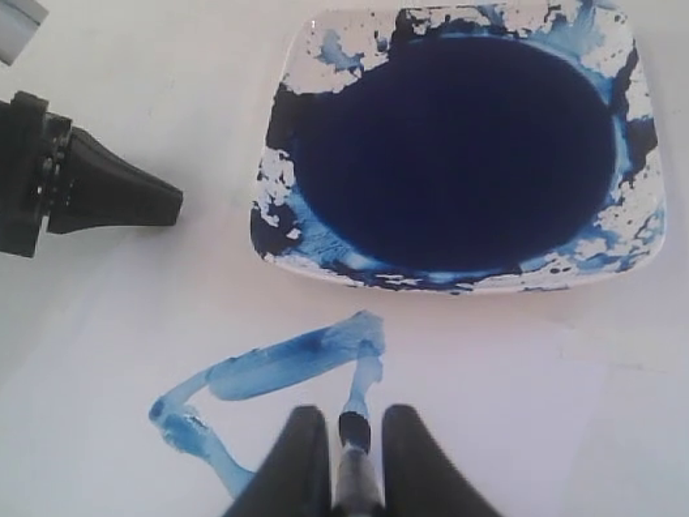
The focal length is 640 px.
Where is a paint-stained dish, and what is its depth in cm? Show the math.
Pixel: (457, 149)
Opposite edges: (262, 158), (655, 140)
Apparent size = √((655 − 262)² + (158 − 140)²) = 393 px
Physical size ≈ 24.2 cm
Depth = focal length × physical size ÷ apparent size = 640 × 24.2 ÷ 393 = 39.4 cm
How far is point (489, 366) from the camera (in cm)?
33.6
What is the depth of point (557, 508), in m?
0.295
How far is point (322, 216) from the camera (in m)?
0.401
